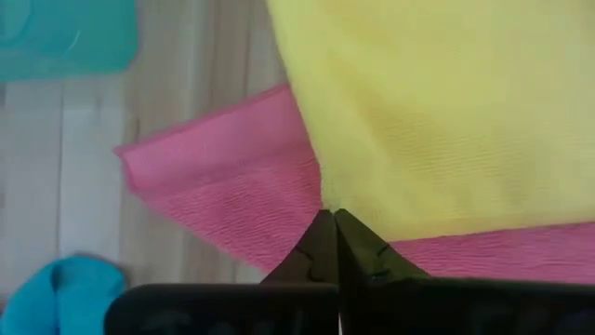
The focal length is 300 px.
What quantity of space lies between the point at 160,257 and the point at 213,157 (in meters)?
0.072

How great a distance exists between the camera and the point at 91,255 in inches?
7.65

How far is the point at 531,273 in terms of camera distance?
14.7cm

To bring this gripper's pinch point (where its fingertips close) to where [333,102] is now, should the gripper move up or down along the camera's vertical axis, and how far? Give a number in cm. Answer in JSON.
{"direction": "up", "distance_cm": 5.2}

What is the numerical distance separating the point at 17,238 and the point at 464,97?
0.943 ft

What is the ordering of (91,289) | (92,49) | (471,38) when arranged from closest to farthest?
(471,38)
(92,49)
(91,289)

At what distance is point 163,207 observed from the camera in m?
0.183

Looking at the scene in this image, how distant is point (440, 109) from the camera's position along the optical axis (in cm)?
14.6

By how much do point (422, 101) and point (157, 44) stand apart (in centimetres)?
15.2

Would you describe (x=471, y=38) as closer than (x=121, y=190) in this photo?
Yes

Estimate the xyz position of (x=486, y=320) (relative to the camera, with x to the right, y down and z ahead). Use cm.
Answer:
(2.3, 1.8, 3.6)

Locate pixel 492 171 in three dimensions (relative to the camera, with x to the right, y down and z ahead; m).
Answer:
(0.094, 0.001, 0.145)

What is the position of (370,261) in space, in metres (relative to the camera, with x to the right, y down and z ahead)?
(0.016, 0.021, 0.068)

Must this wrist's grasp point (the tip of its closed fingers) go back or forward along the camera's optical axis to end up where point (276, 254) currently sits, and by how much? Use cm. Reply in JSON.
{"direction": "forward", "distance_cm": 6.0}

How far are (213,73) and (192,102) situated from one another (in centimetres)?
2.1

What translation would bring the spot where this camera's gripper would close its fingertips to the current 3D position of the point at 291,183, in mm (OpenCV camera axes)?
(-14, -10, 58)

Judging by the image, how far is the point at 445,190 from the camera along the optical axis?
148 millimetres

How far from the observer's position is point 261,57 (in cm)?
16.8

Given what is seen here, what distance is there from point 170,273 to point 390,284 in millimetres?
167

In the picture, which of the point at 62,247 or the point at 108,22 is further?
the point at 62,247

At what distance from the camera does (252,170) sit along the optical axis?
0.172 meters

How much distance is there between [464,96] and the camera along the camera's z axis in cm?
14.4

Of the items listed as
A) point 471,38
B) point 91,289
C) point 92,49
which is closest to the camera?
point 471,38

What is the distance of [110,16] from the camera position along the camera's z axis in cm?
17.5

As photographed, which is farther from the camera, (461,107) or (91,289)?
(91,289)

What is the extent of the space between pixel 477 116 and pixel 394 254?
0.106 metres

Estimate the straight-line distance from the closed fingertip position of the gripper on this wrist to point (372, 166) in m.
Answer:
0.055
